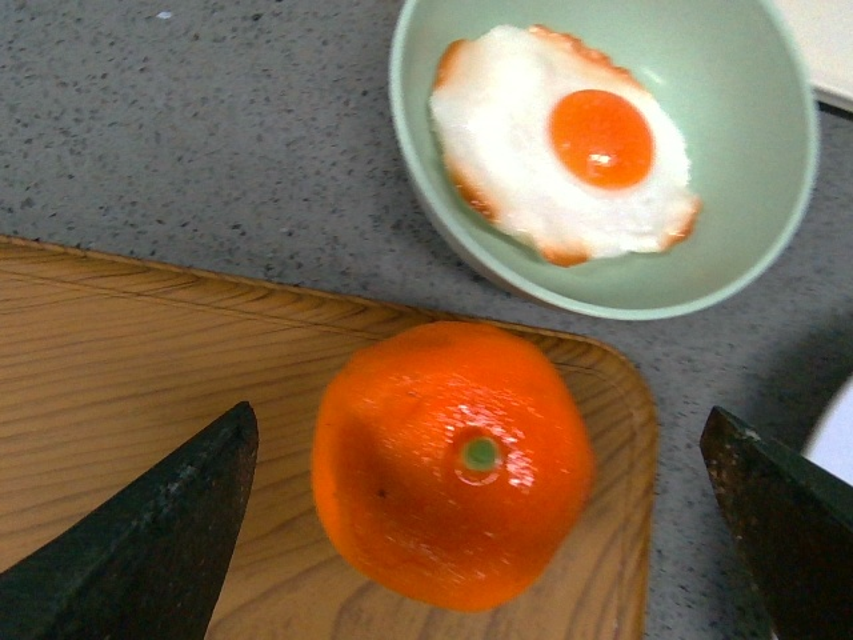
orange in view ... yes
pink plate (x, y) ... not found
